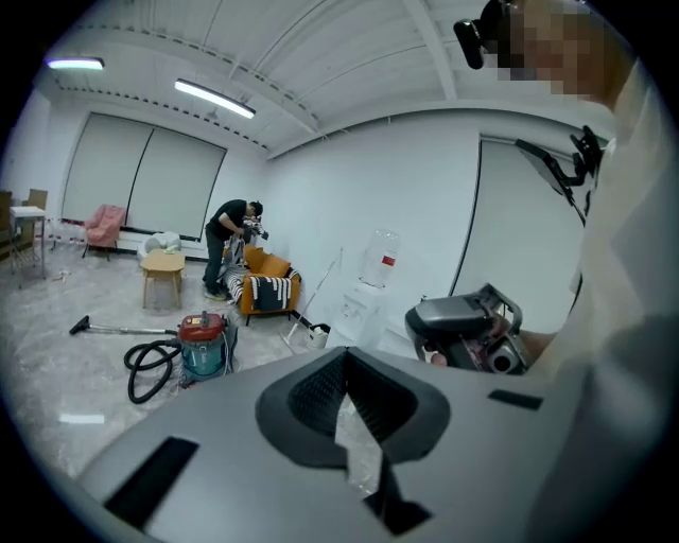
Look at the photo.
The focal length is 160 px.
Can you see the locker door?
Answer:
no
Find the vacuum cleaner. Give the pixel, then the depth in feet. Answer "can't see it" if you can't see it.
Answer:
(202, 345), 2.4 ft
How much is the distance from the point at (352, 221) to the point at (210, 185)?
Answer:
11.2 ft
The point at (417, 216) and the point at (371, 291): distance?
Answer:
2.4 ft
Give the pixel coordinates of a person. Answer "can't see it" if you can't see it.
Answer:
(216, 248)
